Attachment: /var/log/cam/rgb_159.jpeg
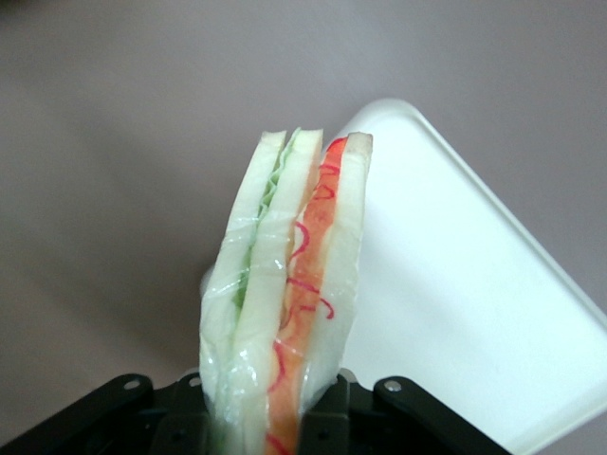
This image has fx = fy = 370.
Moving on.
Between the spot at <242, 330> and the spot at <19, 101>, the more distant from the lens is the spot at <19, 101>.
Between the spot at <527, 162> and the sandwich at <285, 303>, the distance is 295 millimeters.
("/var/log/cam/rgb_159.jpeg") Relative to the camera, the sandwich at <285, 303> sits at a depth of 106 millimeters.
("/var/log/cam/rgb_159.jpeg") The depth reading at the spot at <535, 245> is 332 millimeters.
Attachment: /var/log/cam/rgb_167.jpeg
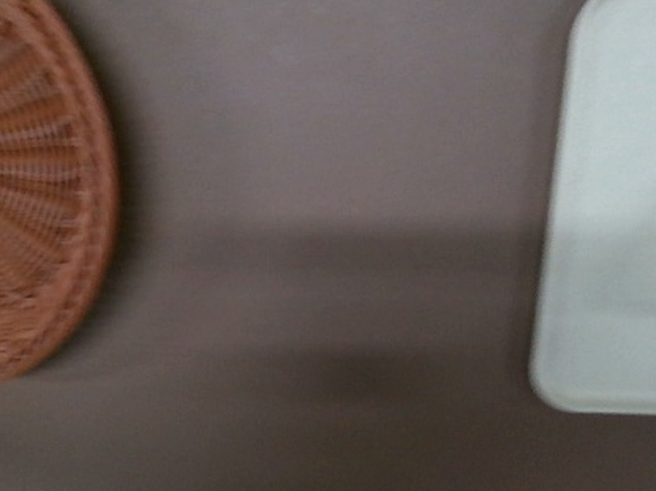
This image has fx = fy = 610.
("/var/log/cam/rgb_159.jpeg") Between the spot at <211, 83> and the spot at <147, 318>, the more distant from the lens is the spot at <147, 318>.
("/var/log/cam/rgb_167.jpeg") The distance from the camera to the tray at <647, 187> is 386 millimeters.
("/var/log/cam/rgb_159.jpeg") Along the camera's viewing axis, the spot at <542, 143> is 307 millimeters out.
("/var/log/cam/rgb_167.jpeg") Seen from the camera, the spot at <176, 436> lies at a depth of 441 millimeters.
